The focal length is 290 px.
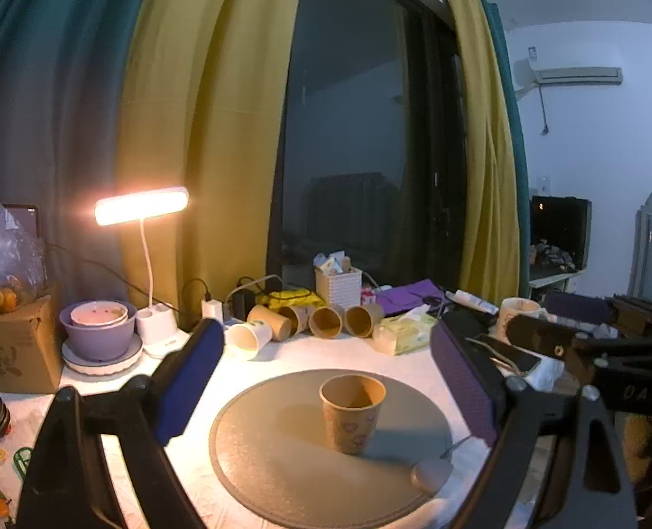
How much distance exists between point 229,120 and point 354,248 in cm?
65.5

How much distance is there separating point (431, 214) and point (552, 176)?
4.254 feet

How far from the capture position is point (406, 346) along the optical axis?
54.5 cm

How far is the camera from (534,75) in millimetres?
1471

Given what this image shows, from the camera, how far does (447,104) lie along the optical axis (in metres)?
1.175

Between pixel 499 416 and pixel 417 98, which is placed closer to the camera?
pixel 499 416

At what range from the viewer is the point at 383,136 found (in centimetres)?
107.2

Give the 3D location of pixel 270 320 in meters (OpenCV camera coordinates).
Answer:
(-0.117, 0.120, 0.601)

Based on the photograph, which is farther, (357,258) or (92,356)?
(357,258)

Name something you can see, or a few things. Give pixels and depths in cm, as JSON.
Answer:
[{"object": "round grey mat", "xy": [279, 474], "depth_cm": 25.9}]

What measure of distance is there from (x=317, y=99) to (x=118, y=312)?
2.689 feet

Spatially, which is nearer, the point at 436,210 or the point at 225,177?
the point at 225,177

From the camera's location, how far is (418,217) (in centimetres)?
130.7

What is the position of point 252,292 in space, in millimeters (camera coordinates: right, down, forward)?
(-169, 66, 650)

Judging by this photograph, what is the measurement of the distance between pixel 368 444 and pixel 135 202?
455 mm

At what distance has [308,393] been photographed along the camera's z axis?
424mm

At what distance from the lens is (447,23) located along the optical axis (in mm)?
1118

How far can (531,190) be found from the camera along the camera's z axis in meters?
1.692
